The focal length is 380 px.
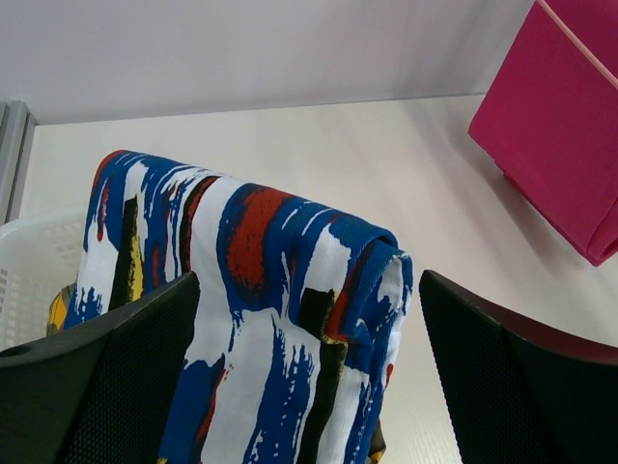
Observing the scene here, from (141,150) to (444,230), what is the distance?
49.1 cm

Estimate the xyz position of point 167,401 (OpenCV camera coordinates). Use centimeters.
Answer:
(-4.6, 5.2, 11.8)

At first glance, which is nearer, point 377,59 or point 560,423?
point 560,423

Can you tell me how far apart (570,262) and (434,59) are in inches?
16.25

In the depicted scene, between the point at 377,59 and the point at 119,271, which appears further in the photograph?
the point at 377,59

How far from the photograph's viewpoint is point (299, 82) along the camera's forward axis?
0.663 m

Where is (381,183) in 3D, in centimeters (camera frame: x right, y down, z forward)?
(11.0, -8.2, 59.9)

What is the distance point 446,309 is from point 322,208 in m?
0.101

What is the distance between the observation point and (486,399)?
0.306 ft

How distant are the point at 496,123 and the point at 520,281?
22.5 cm

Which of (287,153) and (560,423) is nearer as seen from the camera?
(560,423)

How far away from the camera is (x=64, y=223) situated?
418 millimetres

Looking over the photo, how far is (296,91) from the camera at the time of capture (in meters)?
0.678

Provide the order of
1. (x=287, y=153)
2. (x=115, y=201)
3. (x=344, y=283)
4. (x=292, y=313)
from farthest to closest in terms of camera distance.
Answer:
(x=287, y=153) → (x=115, y=201) → (x=292, y=313) → (x=344, y=283)

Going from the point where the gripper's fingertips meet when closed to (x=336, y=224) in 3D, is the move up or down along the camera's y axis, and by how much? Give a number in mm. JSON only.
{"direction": "up", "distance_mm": 23}

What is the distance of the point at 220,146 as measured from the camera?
0.620 m

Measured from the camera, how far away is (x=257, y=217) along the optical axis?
0.213 m

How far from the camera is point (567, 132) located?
0.439 m

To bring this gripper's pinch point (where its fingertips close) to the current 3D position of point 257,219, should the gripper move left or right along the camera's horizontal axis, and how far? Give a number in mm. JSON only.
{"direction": "left", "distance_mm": 29}

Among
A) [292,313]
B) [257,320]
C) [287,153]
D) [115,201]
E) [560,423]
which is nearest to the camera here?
[560,423]

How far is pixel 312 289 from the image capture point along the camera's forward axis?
19.5 cm

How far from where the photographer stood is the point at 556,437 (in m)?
0.069

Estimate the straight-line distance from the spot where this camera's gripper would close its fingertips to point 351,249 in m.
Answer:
0.040

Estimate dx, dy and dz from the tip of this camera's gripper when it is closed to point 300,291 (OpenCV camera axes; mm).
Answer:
(-4, 12, 52)

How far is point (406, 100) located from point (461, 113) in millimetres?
106

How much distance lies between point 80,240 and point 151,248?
0.236 meters

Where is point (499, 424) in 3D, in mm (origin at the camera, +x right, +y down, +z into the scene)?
(43, 44, 86)
